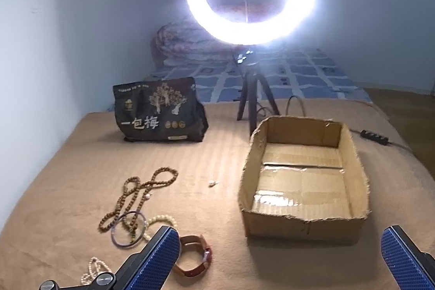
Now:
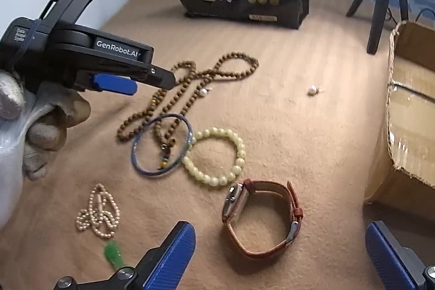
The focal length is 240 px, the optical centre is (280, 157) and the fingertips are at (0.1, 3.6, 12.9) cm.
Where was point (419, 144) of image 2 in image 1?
[280, 197]
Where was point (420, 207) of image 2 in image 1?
[270, 229]
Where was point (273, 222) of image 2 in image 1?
[197, 258]
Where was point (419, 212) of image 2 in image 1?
[273, 233]
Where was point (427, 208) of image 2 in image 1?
[274, 228]
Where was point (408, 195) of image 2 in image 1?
[259, 225]
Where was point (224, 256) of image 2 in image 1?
[174, 278]
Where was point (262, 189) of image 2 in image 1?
[189, 242]
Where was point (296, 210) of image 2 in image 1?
[206, 246]
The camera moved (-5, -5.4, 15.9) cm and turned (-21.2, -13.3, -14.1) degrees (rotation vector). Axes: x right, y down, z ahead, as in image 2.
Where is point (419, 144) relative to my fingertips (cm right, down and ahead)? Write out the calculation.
Same point in image 1: (280, 197)
Lens distortion: too large to triangulate
Estimated depth ~ 21.5 cm
Right of the camera ~ 14.2 cm
Down from the camera ~ -1.4 cm
Offset = (right, down, depth) - fingertips = (14.2, -1.4, 21.5) - (0.1, 3.6, 12.9) = (14.1, -5.0, 8.6) cm
If I closed now, would that point be between the fingertips? no
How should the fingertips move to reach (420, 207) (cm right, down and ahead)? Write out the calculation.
Same point in image 1: (270, 229)
Lens distortion: too large to triangulate
Estimated depth ~ 14.7 cm
Right of the camera ~ 9.9 cm
Down from the camera ~ 3.5 cm
Offset = (right, down, depth) - fingertips = (9.9, 3.5, 14.7) - (0.1, 3.6, 12.9) = (9.8, -0.1, 1.8) cm
If I closed now, would that point be between the fingertips? no
